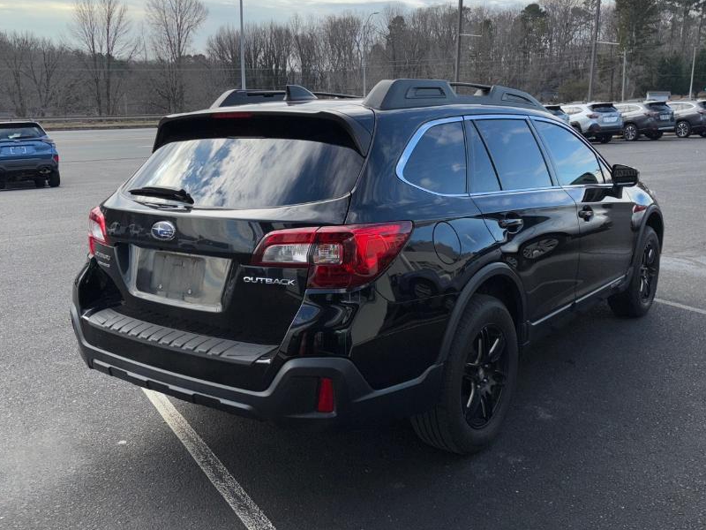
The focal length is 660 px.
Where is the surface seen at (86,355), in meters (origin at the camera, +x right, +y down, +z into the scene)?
(-1.35, 0.46, 3.47)

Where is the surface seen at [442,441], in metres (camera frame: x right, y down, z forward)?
(0.44, 0.86, 3.23)

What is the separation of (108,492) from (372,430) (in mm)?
1368

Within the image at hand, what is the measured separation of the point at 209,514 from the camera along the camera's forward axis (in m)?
2.97

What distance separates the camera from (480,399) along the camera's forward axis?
11.3 ft

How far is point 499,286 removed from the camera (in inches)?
139

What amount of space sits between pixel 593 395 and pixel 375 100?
7.46ft

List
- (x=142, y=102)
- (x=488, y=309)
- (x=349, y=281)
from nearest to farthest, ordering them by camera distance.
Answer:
(x=349, y=281) < (x=488, y=309) < (x=142, y=102)

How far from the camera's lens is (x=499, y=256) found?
3.38m

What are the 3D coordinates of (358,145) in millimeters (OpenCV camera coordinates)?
(27, -528, 2918)

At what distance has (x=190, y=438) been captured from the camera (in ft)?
12.0

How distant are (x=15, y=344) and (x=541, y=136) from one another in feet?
13.3

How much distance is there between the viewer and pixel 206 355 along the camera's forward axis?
2.87 meters

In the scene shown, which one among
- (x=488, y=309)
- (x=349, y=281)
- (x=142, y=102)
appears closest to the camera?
(x=349, y=281)

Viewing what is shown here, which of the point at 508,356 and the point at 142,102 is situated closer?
the point at 508,356

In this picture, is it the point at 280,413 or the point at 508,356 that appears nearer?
the point at 280,413

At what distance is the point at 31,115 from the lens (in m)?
64.3

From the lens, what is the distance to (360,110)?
310 cm

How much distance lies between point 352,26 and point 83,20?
28.9 metres

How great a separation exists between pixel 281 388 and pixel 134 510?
0.95m

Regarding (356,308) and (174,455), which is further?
(174,455)

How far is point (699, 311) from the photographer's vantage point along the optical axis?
5.66 meters

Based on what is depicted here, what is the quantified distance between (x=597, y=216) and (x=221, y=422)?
110 inches
